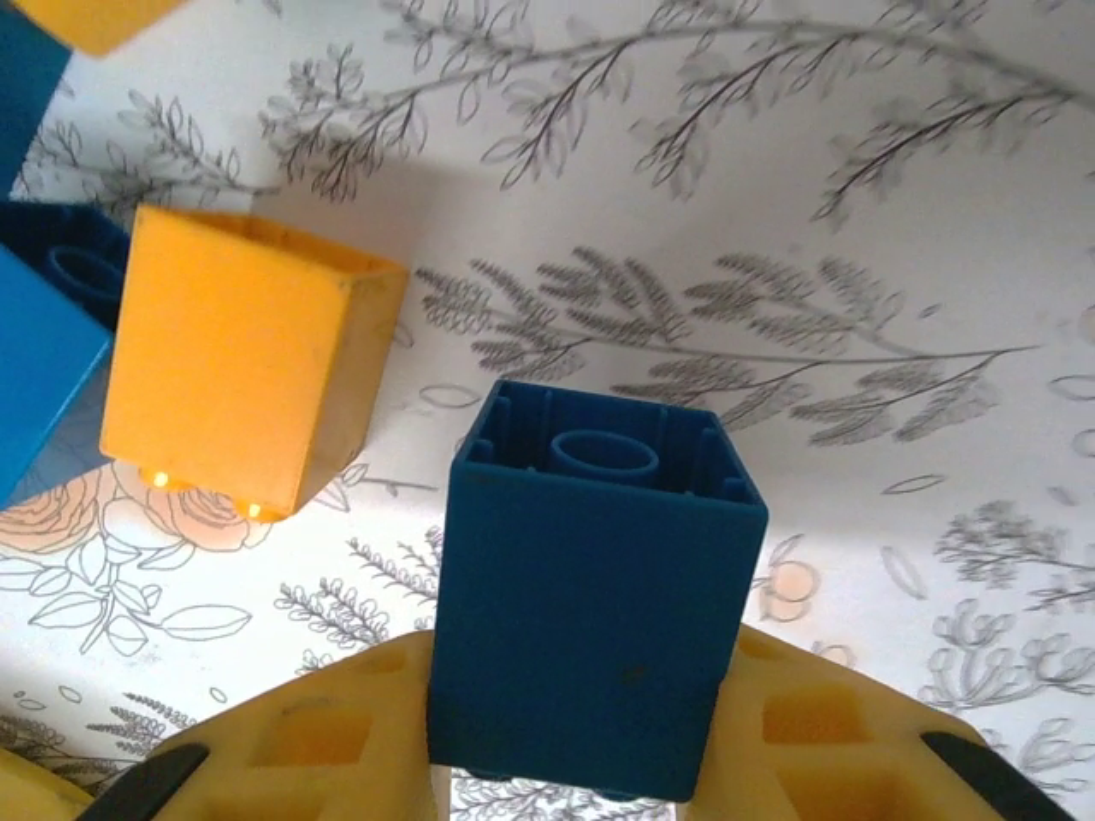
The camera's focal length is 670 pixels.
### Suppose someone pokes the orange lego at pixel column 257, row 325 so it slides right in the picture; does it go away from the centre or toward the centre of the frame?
toward the centre

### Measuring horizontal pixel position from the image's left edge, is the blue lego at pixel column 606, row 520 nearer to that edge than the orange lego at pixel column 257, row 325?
no

